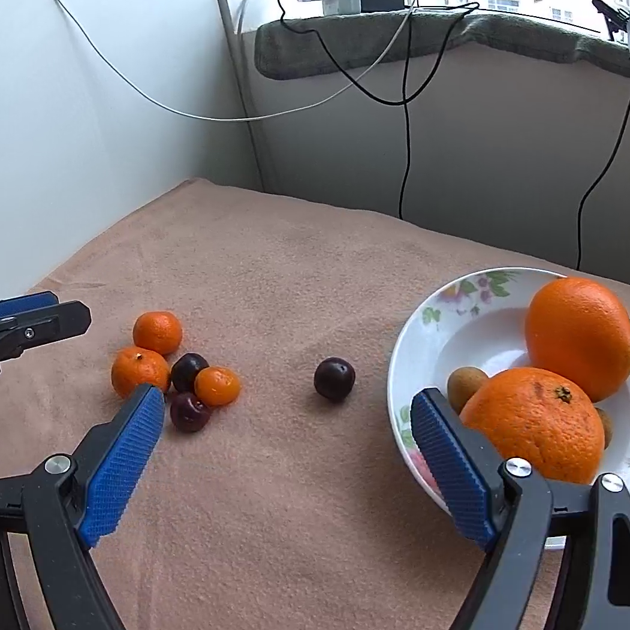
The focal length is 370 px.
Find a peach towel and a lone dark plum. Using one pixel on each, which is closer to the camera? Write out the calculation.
Peach towel: pixel (282, 542), depth ≈ 15.0 cm
Lone dark plum: pixel (334, 377), depth ≈ 20.4 cm
Comparison: 15.0 < 20.4
Answer: peach towel
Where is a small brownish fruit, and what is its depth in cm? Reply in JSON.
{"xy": [465, 385], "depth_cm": 17.2}
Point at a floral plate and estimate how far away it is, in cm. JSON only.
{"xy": [409, 346], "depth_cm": 19.5}
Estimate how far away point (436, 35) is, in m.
0.302
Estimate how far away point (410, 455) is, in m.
0.147
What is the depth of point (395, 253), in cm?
30.0
